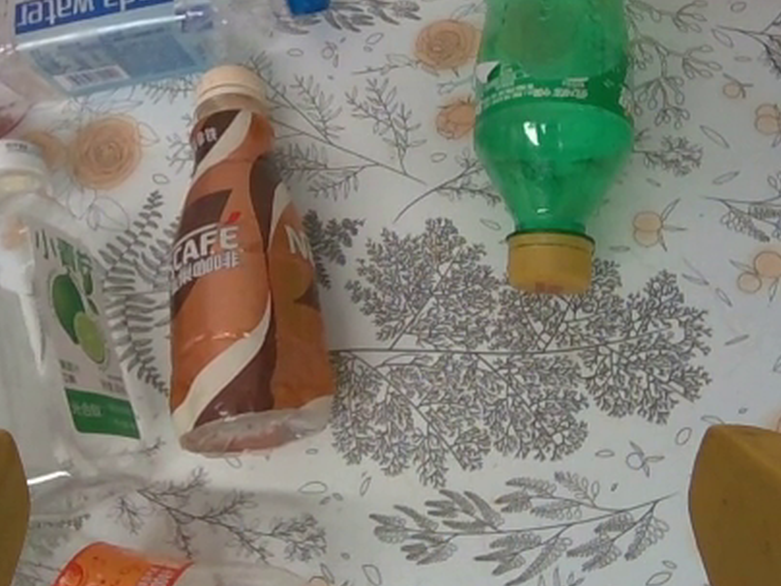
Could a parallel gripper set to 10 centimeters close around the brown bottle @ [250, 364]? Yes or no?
Yes.
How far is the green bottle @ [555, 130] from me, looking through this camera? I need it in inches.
The green bottle @ [555, 130] sits about 10.8 inches away.
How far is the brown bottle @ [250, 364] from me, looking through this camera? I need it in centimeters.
Approximately 26.1 centimeters.
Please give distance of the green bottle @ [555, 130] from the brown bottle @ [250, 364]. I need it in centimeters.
Estimated: 13.6 centimeters.
